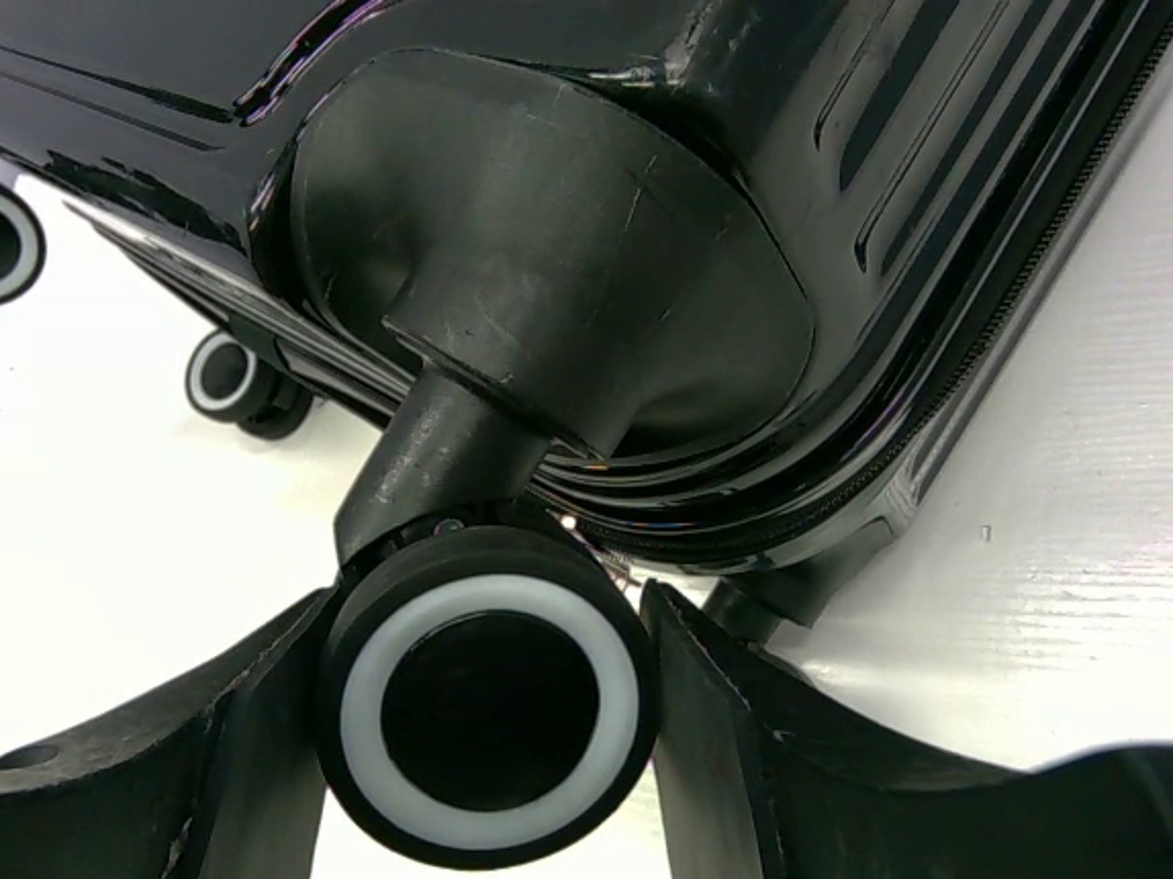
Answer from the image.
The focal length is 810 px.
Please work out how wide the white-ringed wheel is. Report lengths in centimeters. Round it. 5 centimetres
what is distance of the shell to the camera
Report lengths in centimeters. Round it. 11 centimetres
